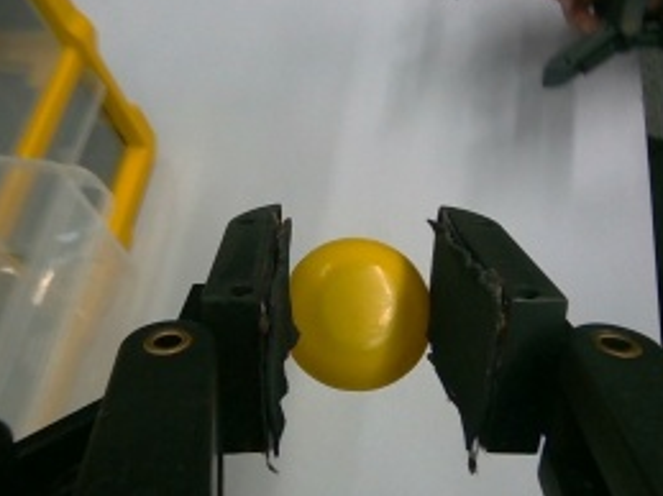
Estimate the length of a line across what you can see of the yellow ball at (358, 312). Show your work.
True size ≈ 2.4 cm
Edge pixels: (358, 239), (358, 389)
Size in the image = 389 − 239 = 150 px
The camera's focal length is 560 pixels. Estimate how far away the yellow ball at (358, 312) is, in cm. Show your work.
Distance from the camera = focal length × true size ÷ size in the image = 560 × 2.4 ÷ 150 = 9.0 cm
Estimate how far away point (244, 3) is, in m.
0.479
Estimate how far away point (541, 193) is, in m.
0.373
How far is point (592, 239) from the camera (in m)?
0.355
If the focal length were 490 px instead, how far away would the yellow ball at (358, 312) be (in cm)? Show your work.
Distance from the camera = focal length × true size ÷ size in the image = 490 × 2.4 ÷ 150 = 7.8 cm
